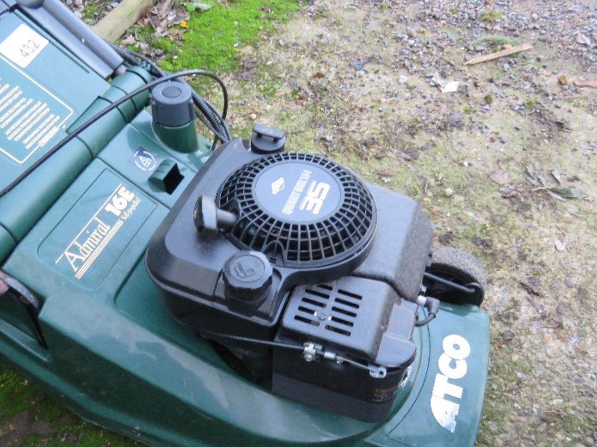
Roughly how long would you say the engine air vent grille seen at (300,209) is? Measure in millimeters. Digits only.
174
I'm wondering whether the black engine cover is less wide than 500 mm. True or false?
True.
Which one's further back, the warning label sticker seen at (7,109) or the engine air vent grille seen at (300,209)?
warning label sticker
